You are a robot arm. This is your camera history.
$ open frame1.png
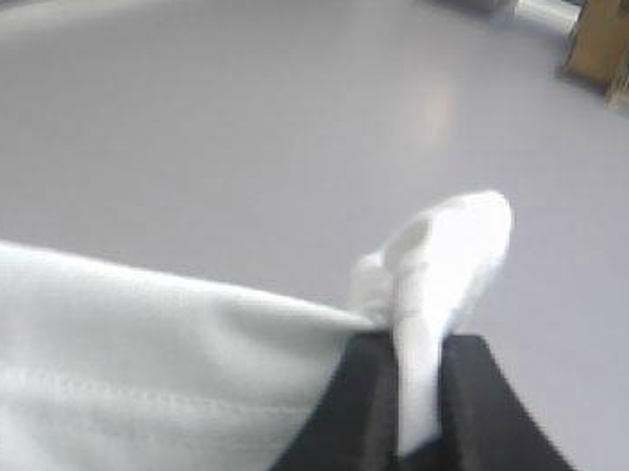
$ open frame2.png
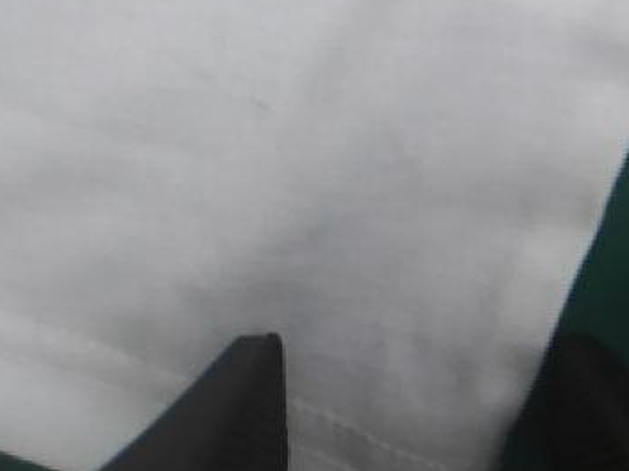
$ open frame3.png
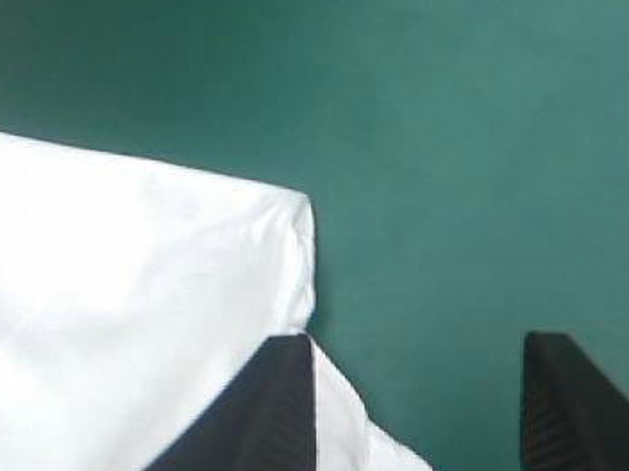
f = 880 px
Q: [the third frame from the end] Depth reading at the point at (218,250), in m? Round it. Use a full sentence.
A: The point at (218,250) has a depth from the camera of 2.4 m.
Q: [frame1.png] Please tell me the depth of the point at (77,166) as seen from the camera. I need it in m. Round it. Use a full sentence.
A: The z-distance from the camera to the point at (77,166) is 2.6 m.
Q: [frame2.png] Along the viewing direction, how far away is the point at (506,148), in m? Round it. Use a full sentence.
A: The image puts the point at (506,148) at a depth of 0.1 m.
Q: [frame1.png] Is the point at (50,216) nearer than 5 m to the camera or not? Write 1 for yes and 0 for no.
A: 1
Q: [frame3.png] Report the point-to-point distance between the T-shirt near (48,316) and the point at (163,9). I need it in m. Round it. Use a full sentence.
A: Taking depth into account, the T-shirt near (48,316) and the point at (163,9) are 0.1 m apart.
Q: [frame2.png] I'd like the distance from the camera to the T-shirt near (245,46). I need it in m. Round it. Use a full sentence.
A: The T-shirt near (245,46) is at a depth of 0.1 m.
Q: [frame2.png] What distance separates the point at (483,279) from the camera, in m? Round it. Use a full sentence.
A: The range from the camera to the point at (483,279) is 0.1 m.
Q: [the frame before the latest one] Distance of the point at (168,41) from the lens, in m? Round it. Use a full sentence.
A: The estimated depth of the point at (168,41) from the camera is 0.1 m.
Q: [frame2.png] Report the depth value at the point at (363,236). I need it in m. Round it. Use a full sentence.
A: From the lens, the point at (363,236) is about 0.1 m away.
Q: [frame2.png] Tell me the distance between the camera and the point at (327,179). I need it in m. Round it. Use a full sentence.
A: The z-distance from the camera to the point at (327,179) is 0.1 m.
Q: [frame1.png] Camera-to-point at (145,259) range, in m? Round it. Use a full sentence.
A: In camera coordinates, the point at (145,259) has a depth of 2.3 m.
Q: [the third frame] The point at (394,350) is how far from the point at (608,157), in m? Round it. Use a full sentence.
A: Measured in 3D, the distance from the point at (608,157) to the point at (394,350) is 0.1 m.
